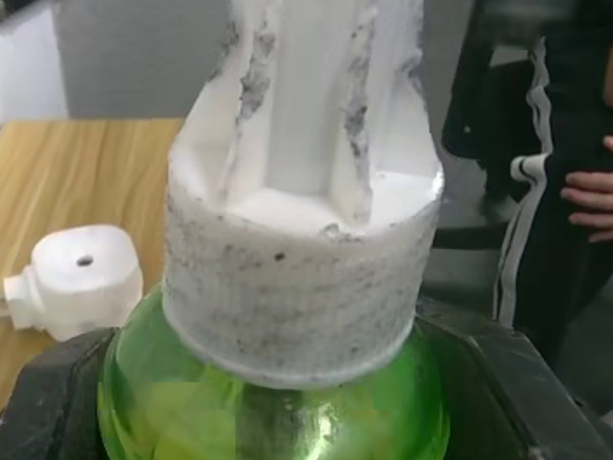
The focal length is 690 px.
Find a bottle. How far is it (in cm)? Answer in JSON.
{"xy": [274, 412], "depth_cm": 6.7}
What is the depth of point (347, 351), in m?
0.063
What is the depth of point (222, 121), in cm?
6.1
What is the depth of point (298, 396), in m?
0.066
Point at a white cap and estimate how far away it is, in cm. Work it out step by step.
Position in the image: (305, 170)
Opposite edges: (186, 126), (431, 142)
Span in pixels = √((431 − 186)² + (142 − 126)²) = 246 px
Actual span ≈ 2.2 cm
Distance from the camera = focal length × actual span / span in pixels = 690 × 2.2 / 246 = 6.2 cm
